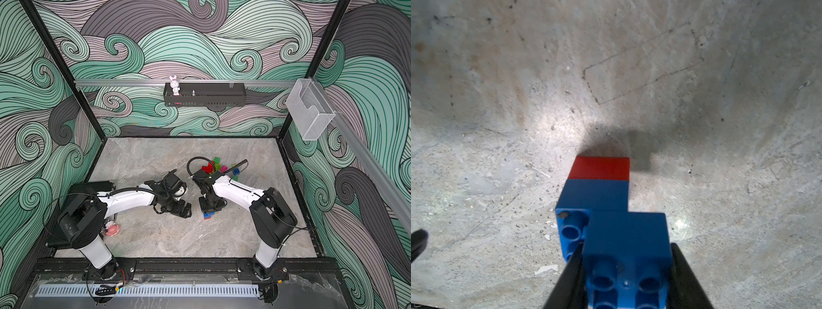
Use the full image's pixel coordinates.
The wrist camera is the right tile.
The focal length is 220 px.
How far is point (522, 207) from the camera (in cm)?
14.5
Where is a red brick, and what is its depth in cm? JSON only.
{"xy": [601, 168], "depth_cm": 12.0}
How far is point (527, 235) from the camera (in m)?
0.156
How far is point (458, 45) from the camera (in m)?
0.103
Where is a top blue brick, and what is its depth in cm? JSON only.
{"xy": [627, 238], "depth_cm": 8.5}
